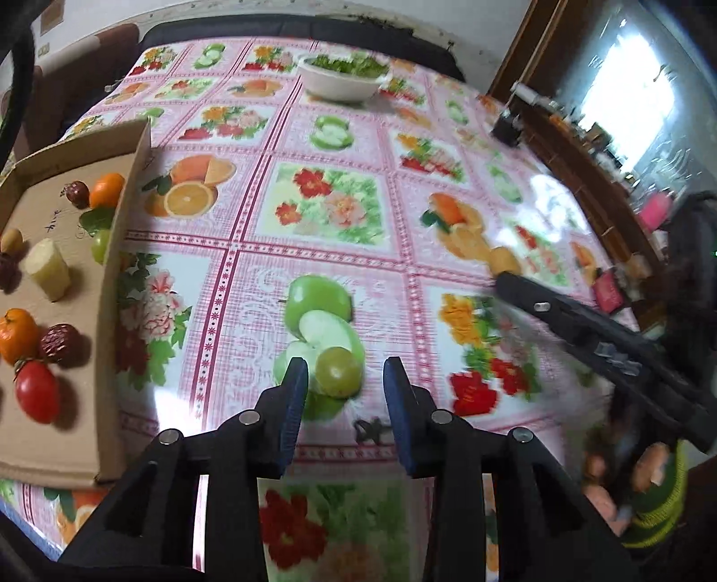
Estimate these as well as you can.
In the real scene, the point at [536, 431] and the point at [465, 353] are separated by 0.086 meters, point to point.
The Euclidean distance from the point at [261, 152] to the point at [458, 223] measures 0.202 meters.
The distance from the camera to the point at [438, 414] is 0.079 meters.
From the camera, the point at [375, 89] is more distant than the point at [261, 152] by 0.083 meters.
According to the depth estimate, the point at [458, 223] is 0.243 meters from the camera.
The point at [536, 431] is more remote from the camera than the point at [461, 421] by 0.070 meters.
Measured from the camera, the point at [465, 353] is 0.169 meters away.
